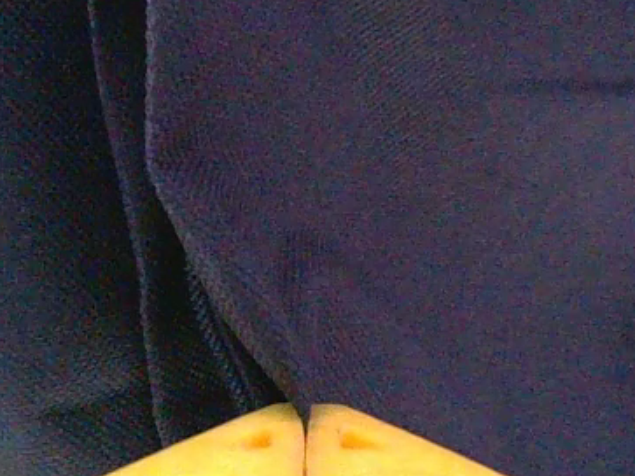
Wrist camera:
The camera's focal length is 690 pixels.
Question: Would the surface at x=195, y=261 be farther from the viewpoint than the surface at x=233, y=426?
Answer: yes

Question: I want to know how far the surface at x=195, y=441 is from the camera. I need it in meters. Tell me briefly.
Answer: About 0.080 metres from the camera.

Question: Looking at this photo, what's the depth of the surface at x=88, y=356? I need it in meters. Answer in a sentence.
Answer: I'd say 0.128 metres.

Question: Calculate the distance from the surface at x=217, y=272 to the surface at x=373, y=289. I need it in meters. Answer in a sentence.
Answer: It comes to 0.061 metres.

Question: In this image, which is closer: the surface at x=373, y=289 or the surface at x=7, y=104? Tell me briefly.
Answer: The surface at x=7, y=104, by the look of it.

